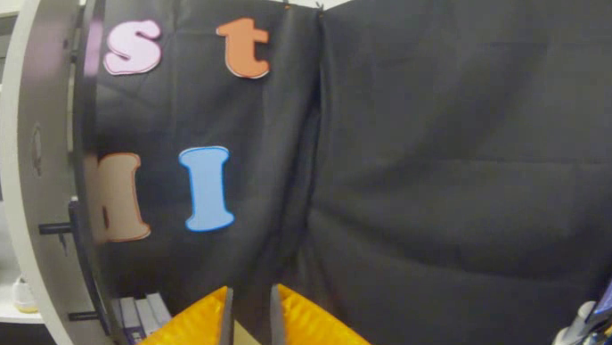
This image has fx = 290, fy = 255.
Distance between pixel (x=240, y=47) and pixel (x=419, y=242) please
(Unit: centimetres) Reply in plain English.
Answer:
The real-world distance between pixel (x=240, y=47) and pixel (x=419, y=242) is approximately 85 centimetres.
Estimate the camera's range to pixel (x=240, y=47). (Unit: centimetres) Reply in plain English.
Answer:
From the viewpoint of this photo, pixel (x=240, y=47) is 85 centimetres away.
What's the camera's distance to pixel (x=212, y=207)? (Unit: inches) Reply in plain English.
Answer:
From the viewpoint of this photo, pixel (x=212, y=207) is 33 inches away.
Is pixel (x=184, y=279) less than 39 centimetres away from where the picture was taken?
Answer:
no
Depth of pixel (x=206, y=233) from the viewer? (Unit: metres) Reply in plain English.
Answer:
Along the camera's viewing axis, pixel (x=206, y=233) is 0.83 metres out.
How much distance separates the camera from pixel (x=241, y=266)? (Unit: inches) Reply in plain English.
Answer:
The estimated depth of pixel (x=241, y=266) from the camera is 34 inches.
